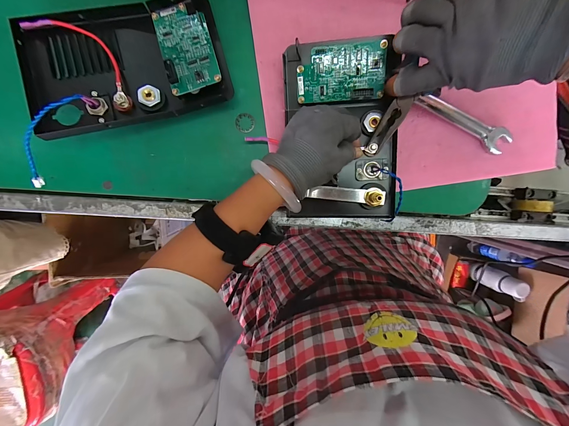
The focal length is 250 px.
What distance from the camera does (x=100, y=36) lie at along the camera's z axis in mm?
271

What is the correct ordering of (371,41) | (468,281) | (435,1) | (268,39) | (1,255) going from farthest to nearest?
(468,281) > (1,255) > (268,39) > (371,41) > (435,1)

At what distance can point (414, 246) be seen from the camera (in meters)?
0.424

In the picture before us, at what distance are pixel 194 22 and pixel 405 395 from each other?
0.395 m

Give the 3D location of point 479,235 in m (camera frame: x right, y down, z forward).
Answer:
(0.278, 0.031, 0.353)

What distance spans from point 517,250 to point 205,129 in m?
0.811

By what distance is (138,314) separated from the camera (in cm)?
20.0

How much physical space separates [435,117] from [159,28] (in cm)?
33.9

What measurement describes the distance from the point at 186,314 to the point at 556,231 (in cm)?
50.2

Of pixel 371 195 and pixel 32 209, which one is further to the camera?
pixel 32 209

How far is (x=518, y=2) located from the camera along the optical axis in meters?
0.180

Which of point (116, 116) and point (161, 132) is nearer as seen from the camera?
point (116, 116)

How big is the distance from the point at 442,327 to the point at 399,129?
23.5cm

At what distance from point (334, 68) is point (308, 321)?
0.857 ft

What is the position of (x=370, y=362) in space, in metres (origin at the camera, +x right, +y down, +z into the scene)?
(0.055, 0.096, 0.160)

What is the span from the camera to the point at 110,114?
266 mm

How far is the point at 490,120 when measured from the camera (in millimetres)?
325

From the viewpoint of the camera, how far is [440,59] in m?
0.212

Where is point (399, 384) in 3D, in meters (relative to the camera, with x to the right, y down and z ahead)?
(0.087, 0.130, 0.188)

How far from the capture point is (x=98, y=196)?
1.019 feet

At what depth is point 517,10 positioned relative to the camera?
18.0 cm

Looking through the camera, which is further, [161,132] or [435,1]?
[161,132]

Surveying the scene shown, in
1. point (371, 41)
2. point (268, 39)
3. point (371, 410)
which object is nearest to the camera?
point (371, 410)
